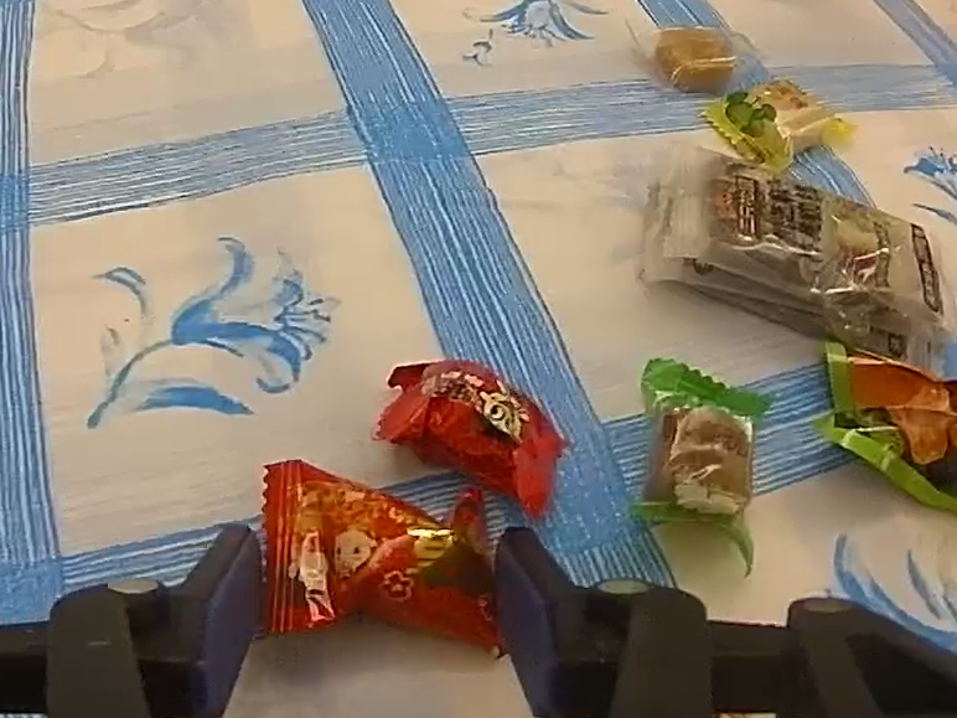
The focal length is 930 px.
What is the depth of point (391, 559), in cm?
16.2
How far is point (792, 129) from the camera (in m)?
0.253
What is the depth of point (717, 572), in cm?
17.8
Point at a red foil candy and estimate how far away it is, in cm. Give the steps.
Location: (456, 412)
Endpoints: (455, 468), (501, 377)
Apparent span = sqrt((501 - 455)^2 + (468 - 377)^2) = 102 px
Real span ≈ 2.0 cm
Depth = focal length * real span / apparent span = 930 * 2.0 / 102 = 18.2 cm
